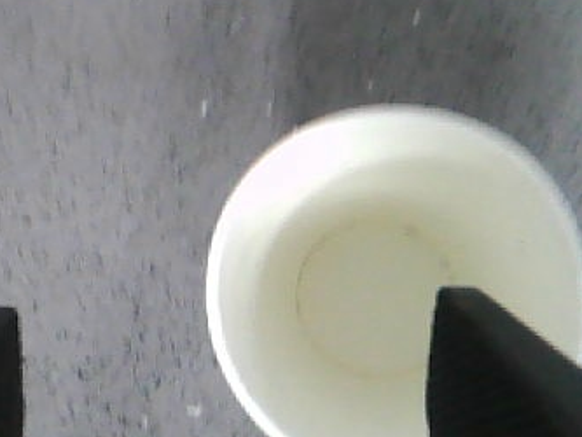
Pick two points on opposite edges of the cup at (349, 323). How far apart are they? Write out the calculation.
True size ≈ 9.4 cm
Opposite edges: (250, 415), (532, 158)
Apparent size = √((532 - 250)² + (415 - 158)²) = 382 px
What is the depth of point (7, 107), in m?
0.365
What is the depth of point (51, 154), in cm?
35.8
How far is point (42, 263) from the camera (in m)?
0.347
